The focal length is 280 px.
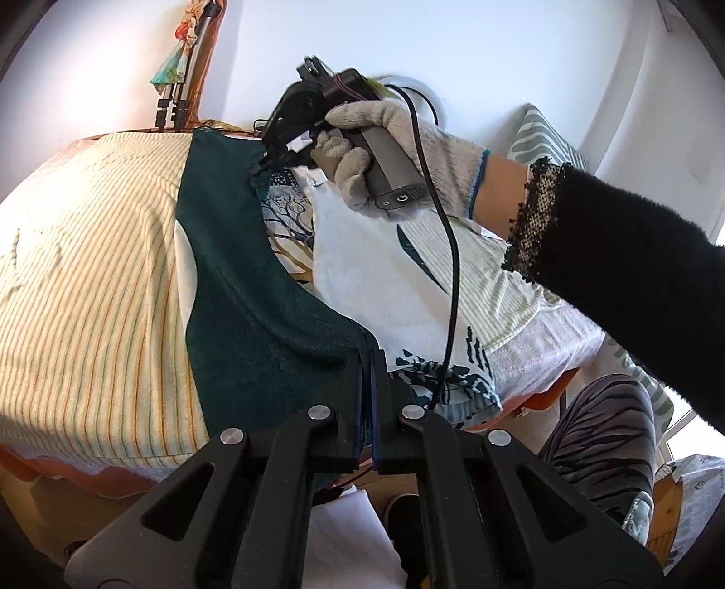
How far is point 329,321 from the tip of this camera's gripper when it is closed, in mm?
47

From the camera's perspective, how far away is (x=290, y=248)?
0.242m

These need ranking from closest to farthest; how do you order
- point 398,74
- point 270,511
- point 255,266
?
point 270,511, point 255,266, point 398,74

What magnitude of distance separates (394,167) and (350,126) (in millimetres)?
59

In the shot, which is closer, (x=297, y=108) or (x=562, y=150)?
(x=297, y=108)

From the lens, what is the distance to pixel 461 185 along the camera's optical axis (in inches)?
7.16

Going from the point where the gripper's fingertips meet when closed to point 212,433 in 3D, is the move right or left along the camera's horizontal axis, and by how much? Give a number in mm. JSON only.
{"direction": "left", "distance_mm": 75}

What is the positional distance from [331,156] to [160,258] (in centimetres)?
16.4

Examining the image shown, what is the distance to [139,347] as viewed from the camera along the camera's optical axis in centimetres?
12.4

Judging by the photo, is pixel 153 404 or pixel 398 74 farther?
pixel 398 74

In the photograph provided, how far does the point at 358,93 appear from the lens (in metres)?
0.192

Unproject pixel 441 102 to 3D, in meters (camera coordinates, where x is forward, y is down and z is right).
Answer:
(0.575, -0.471, 0.200)

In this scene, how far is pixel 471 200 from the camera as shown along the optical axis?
0.184 meters

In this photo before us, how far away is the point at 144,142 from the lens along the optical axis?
0.328m

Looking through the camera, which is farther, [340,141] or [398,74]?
[398,74]

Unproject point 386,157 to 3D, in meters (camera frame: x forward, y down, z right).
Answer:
(0.190, -0.096, 0.017)

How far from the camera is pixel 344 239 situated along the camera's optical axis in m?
0.281

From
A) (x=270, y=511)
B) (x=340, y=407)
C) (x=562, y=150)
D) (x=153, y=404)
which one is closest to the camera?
(x=270, y=511)

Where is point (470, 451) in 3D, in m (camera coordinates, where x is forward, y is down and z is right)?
(0.063, 0.046, 0.030)

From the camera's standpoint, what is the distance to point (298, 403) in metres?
0.136

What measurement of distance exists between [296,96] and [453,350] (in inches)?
10.18

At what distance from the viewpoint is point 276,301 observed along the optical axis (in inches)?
7.09

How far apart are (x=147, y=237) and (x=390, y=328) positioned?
22.3 cm

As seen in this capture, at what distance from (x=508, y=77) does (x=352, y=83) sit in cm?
77.3

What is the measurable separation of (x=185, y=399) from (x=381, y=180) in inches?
7.47

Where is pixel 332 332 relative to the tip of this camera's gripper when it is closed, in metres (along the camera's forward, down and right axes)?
(0.034, -0.008, -0.018)

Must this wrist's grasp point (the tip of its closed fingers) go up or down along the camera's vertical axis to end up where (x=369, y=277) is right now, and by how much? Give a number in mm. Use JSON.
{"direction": "up", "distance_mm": 43}
